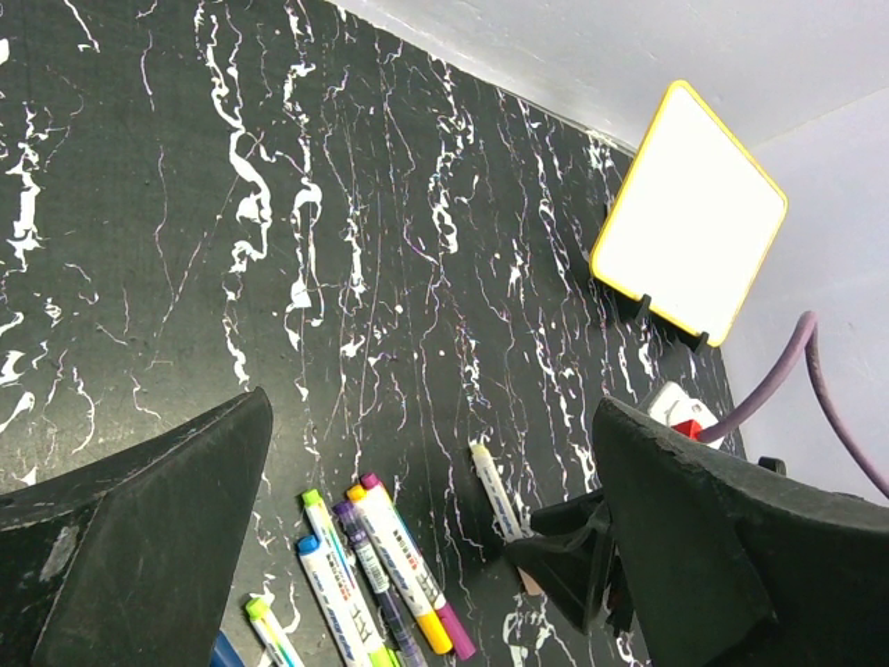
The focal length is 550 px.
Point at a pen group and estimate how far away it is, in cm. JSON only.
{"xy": [384, 548], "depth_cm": 33.3}
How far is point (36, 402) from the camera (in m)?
0.243
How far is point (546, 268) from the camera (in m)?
0.544
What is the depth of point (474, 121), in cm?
52.5
